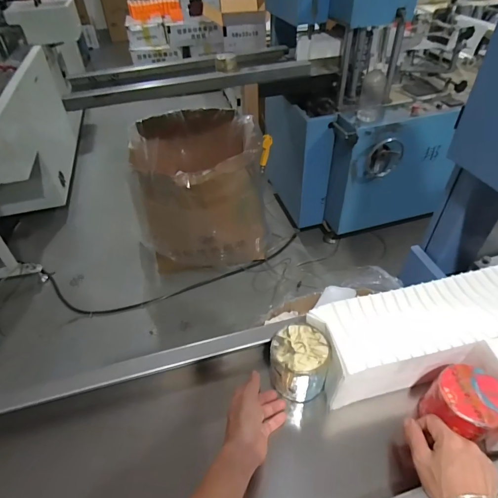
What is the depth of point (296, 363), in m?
0.495
